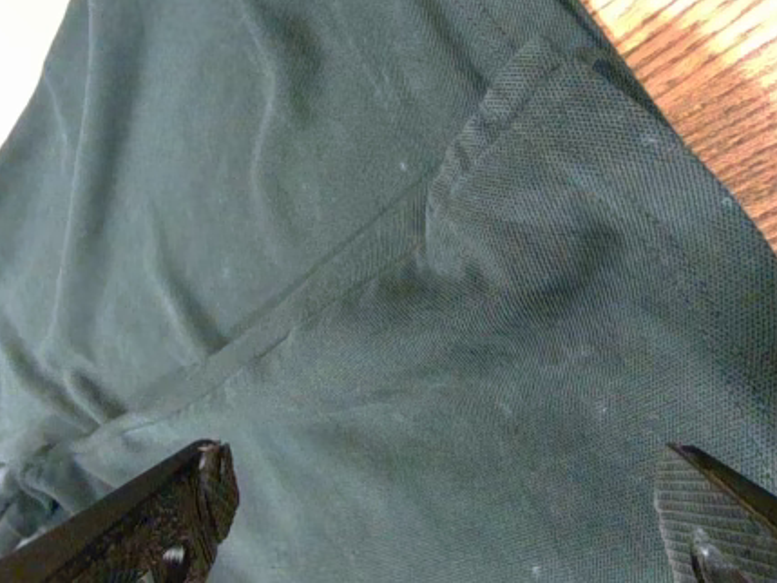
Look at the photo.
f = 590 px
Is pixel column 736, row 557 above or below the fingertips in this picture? Pixel column 736, row 557 appears below the fingertips in the picture.
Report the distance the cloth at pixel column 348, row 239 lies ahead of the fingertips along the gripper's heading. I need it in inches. 4.2 inches forward.
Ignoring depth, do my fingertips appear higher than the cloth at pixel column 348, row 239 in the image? No.
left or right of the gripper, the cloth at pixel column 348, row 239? My answer: left.
